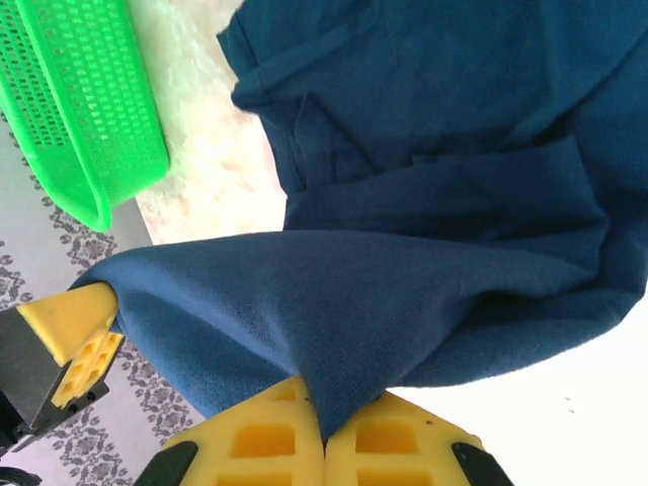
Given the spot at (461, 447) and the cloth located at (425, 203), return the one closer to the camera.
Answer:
spot at (461, 447)
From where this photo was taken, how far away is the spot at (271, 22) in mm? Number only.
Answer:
244
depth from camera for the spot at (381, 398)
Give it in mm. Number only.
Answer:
78
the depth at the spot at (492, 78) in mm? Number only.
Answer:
178
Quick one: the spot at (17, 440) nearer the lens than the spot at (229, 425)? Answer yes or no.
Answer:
no
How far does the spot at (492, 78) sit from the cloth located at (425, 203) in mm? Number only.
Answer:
67
